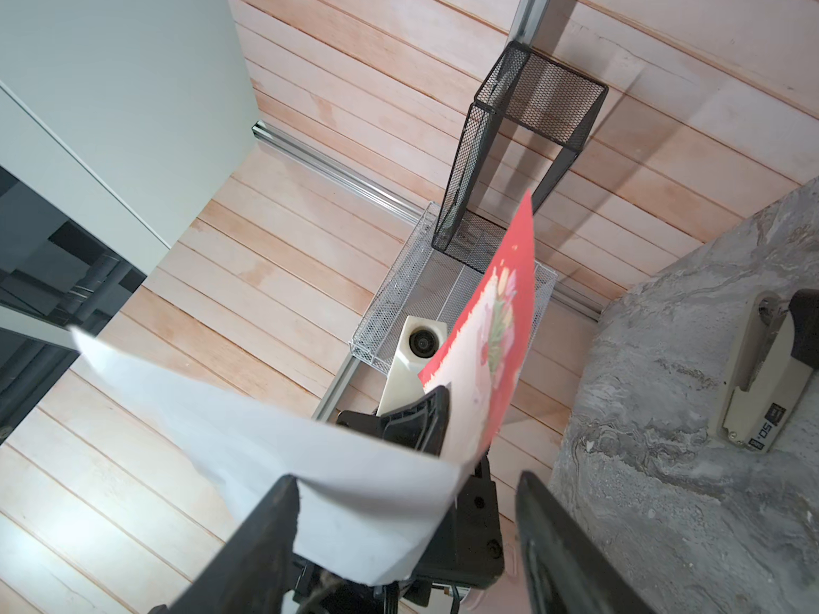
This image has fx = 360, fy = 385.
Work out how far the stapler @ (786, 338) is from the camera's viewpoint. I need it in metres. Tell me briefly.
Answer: Looks like 0.319 m.
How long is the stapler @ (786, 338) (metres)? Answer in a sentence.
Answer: That's around 0.143 m.
